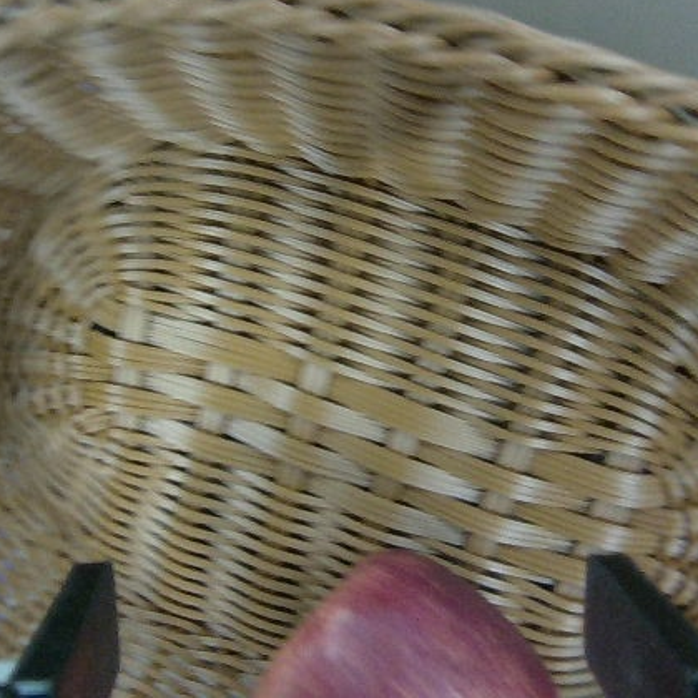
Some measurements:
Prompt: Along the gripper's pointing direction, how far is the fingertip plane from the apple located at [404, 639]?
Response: 4.0 centimetres

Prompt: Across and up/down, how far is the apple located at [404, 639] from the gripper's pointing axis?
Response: right by 1.9 centimetres, down by 3.7 centimetres

